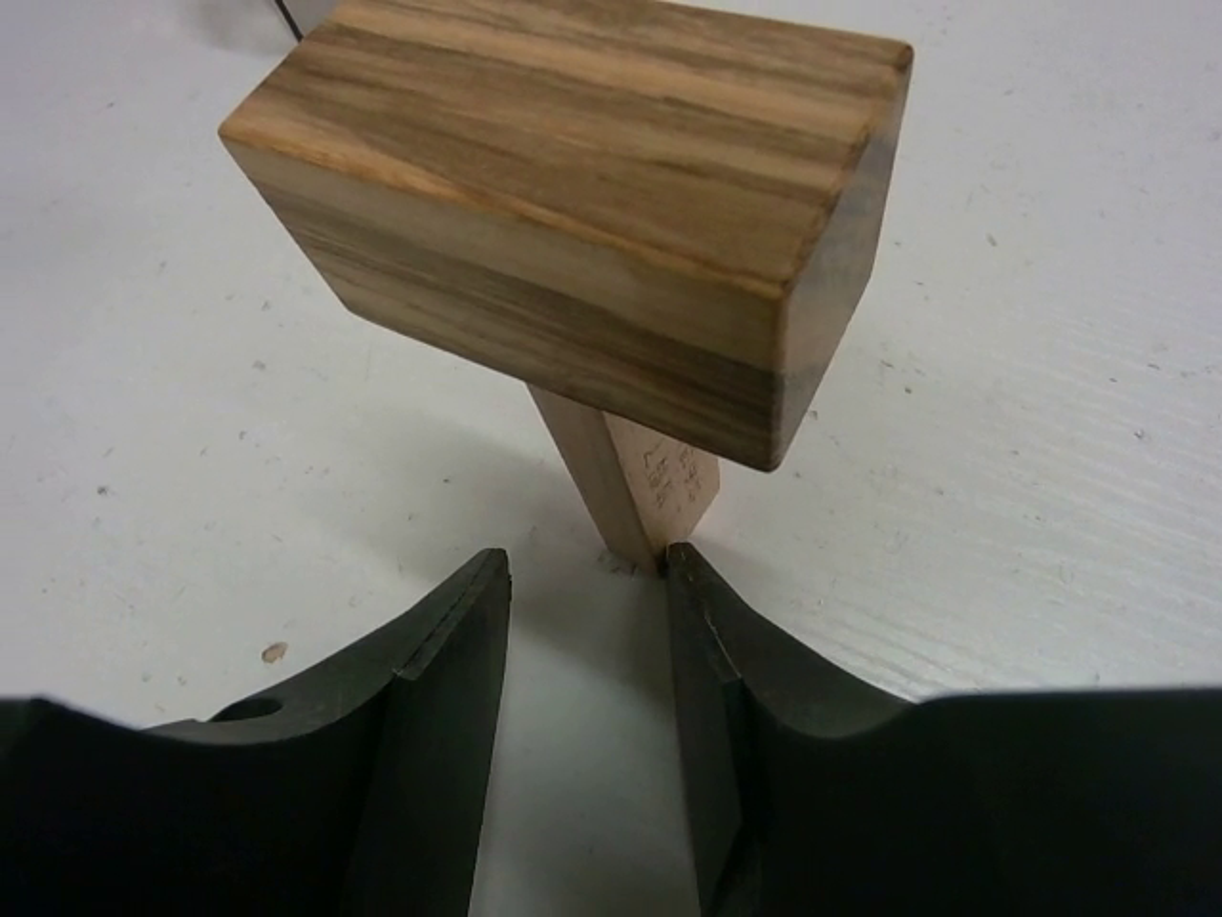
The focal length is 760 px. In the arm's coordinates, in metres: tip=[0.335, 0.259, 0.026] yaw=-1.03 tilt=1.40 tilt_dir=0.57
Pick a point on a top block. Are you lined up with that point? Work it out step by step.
Top block: at (617, 201)
Where the gripper would land if lowered vertically: (588, 561)
Gap right in the image ≈ 0.022 m
Gap up in the image ≈ -0.010 m, after correcting for the viewing angle (in raw pixels, the point is above the landing spot)
Image right, in the arm's axes = (cos(yaw), sin(yaw)) = (cos(-1.03), sin(-1.03)) = (0.515, -0.857)
Image up, in the arm's axes = (-sin(yaw), cos(yaw)) = (0.857, 0.515)
Move = gap right × image right + gap up × image up = 0.022 × (0.515, -0.857) + (-0.010) × (0.857, 0.515) = (0.003, -0.024) m
Goal = tip + move = (0.335, 0.259) + (0.003, -0.024) = (0.338, 0.235) m
Length of the move = √(0.003² + (-0.024)²) = 0.024 m
Lined up (within 0.02 m)? 0.024 ≥ 0.02, so no
